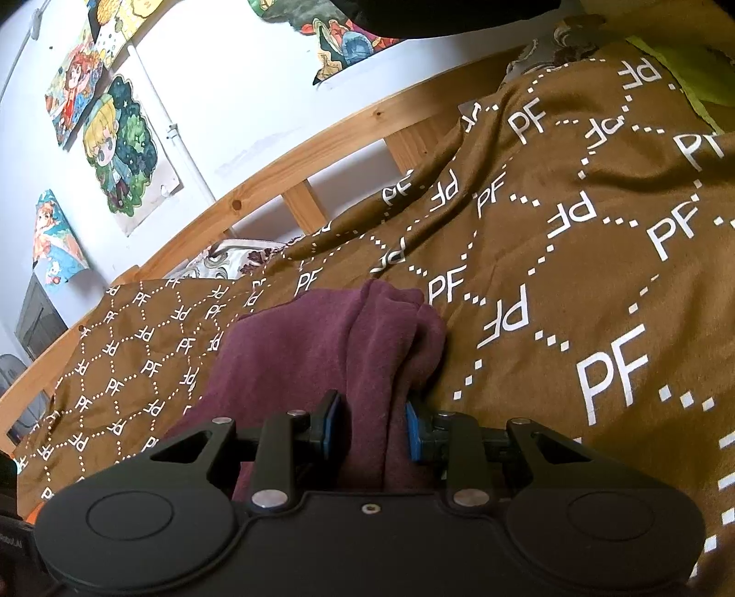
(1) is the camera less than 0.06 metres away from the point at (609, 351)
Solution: No
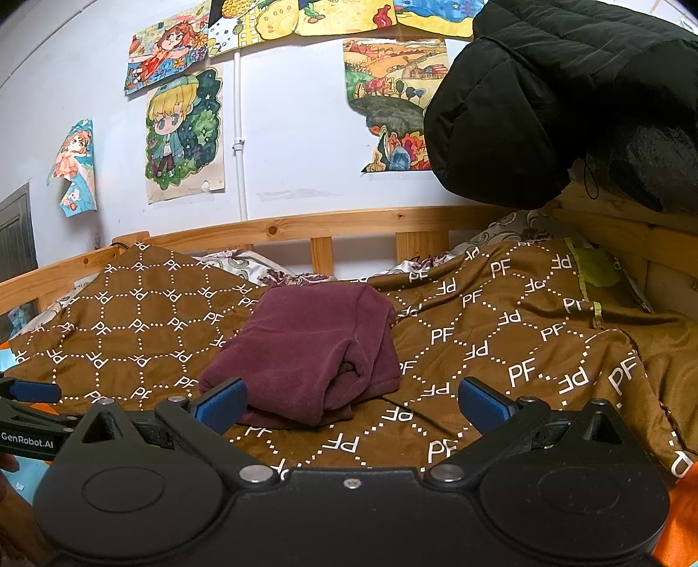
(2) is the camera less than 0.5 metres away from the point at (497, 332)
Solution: Yes
